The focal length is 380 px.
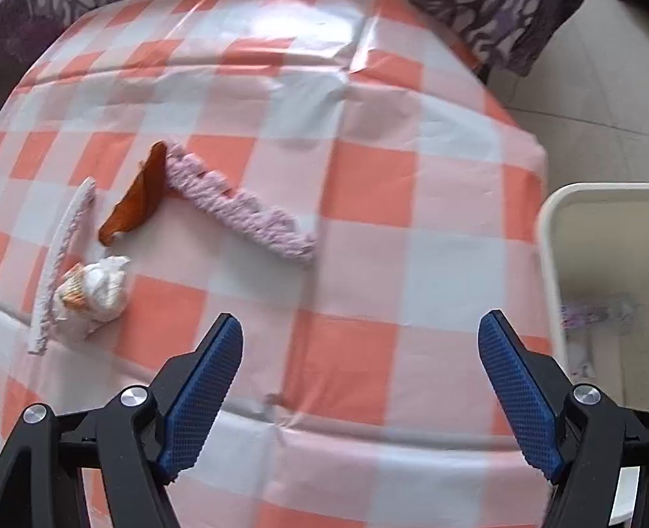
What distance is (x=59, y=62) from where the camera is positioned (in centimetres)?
33.2

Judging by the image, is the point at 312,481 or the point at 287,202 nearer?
the point at 312,481

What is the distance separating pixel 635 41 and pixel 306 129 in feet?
3.168

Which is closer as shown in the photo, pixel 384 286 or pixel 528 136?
pixel 384 286

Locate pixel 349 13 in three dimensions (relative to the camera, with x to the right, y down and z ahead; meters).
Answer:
(0.019, -0.233, 0.301)

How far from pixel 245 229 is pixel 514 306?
0.515ft

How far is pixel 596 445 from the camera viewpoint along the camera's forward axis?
5.4cm

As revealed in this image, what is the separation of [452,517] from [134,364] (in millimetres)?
198

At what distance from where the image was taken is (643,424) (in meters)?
0.059

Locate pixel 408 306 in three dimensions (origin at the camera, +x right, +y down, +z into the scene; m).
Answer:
(0.045, 0.023, 0.201)

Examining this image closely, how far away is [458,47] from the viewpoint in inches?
15.12

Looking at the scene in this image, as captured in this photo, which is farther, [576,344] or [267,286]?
[576,344]

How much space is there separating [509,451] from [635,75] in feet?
2.817

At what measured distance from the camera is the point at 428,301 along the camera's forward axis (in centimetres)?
20.0

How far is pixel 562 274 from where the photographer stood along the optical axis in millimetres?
313

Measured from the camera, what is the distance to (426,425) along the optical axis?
0.178 metres

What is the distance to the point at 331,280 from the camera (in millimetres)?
212

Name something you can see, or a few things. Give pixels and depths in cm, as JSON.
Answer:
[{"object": "long white strip", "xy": [54, 261], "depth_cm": 20.2}, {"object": "orange-and-white checked table", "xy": [369, 196], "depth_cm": 22.6}, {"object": "pink wrapper", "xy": [239, 202], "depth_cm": 22.2}, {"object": "orange-brown wrapper", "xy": [137, 196], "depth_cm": 23.0}]
